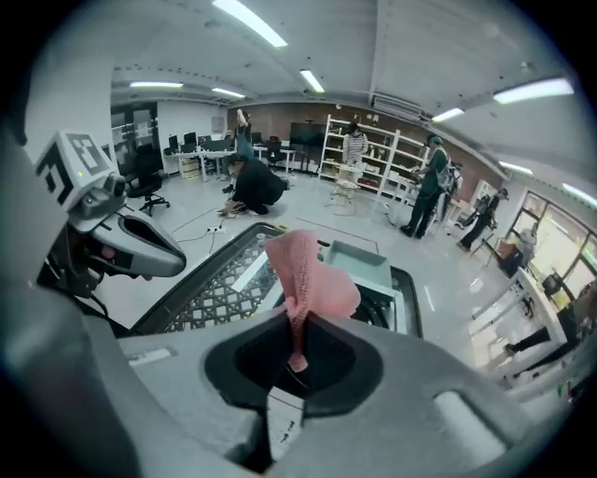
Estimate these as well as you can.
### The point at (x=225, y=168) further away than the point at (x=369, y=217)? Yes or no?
Yes.

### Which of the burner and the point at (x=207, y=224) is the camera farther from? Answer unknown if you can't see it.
unknown

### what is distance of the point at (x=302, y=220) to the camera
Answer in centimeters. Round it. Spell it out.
Two hundred one centimetres.

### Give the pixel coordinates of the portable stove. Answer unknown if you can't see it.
unknown

